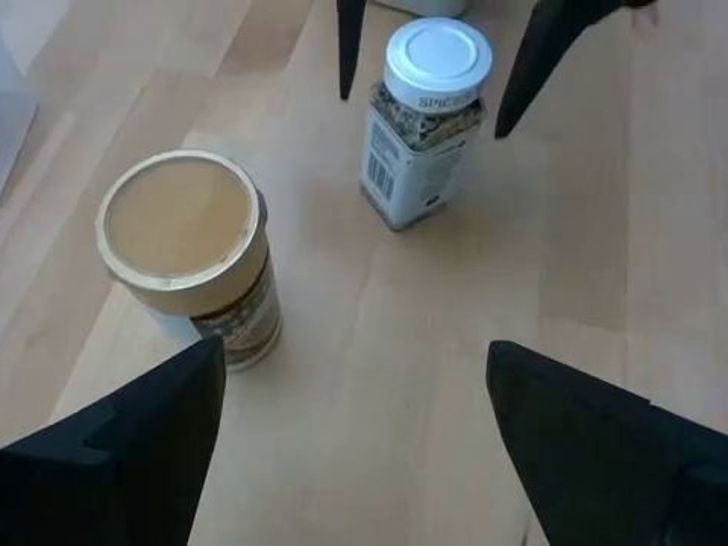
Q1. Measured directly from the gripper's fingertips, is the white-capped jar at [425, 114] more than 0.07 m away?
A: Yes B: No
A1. A

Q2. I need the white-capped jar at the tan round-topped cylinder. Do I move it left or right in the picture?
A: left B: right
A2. A

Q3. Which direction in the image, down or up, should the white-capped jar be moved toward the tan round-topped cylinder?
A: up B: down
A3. B

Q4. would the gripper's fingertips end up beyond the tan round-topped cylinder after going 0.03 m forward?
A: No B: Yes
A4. A

